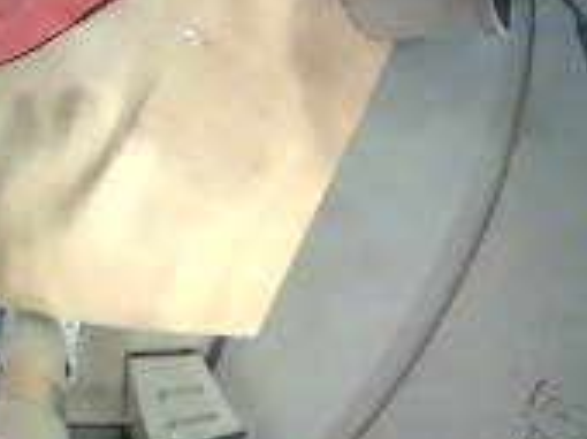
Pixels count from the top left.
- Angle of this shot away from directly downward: 42 degrees
